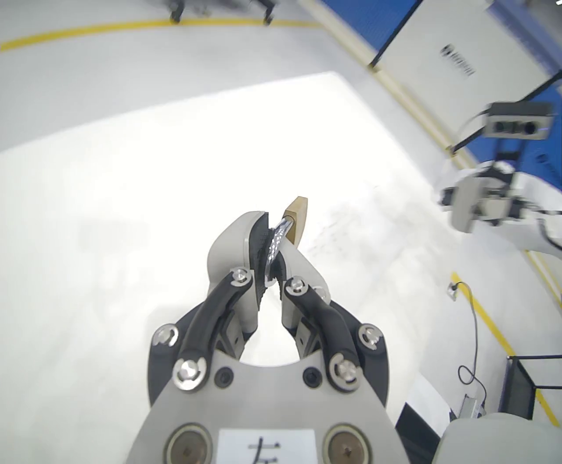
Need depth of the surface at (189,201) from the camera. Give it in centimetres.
about 28.3 cm

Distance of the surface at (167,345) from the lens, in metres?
about 0.066 m

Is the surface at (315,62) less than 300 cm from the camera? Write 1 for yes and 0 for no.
1

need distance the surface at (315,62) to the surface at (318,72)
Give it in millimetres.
about 169 mm

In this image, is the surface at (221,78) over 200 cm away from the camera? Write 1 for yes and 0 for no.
0

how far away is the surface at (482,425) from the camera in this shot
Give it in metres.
about 0.319 m

